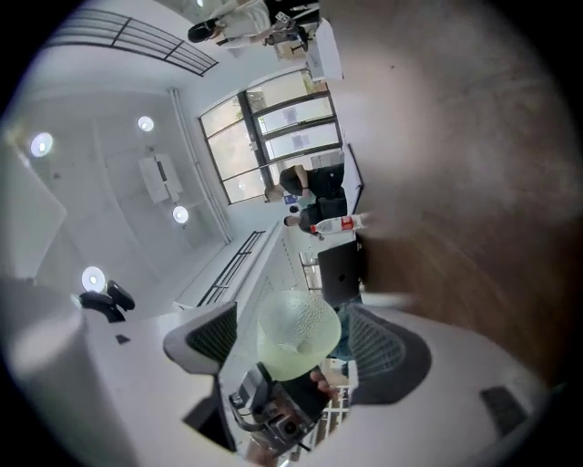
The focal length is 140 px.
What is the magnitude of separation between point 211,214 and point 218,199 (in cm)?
59.2

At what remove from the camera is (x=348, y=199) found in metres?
0.680

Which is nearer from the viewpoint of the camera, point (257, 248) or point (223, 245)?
point (257, 248)

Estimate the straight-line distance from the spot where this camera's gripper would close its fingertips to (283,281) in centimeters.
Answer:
420.5

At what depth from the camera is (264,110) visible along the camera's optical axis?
9.763ft

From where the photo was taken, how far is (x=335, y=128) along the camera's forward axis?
3.009 m

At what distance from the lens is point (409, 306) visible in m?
0.204

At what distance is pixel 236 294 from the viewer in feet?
7.212

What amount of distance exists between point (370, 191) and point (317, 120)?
12.755 ft

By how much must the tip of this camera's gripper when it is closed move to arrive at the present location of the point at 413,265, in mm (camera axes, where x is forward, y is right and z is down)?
(91, 222, 2)

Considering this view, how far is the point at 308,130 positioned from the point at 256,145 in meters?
1.527

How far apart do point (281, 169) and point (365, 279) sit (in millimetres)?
3939

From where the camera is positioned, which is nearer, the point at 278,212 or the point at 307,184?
the point at 307,184

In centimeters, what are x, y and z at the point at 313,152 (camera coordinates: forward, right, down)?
(341.0, 56.7, -225.3)

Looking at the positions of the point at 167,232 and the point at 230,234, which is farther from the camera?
the point at 230,234

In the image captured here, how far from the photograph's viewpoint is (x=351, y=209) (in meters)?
0.653

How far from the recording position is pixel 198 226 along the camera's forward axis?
433.9cm

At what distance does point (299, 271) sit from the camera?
499.8cm

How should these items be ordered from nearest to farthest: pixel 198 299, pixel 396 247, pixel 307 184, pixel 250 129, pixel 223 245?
pixel 396 247, pixel 307 184, pixel 198 299, pixel 250 129, pixel 223 245

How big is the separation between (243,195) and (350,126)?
4558mm

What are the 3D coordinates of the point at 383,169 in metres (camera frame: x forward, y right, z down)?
(0.257, 0.200, -0.147)

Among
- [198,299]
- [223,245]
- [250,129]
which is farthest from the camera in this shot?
[223,245]

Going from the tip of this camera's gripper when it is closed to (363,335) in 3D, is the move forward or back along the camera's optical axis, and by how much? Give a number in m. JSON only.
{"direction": "back", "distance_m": 0.037}

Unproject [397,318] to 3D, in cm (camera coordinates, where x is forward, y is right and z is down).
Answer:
(5.7, 5.7, 4.6)

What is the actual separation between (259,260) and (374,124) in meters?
2.947

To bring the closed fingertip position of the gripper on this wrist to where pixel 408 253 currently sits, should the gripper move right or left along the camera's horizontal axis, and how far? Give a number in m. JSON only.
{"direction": "right", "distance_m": 0.222}

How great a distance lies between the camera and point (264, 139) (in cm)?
344.1
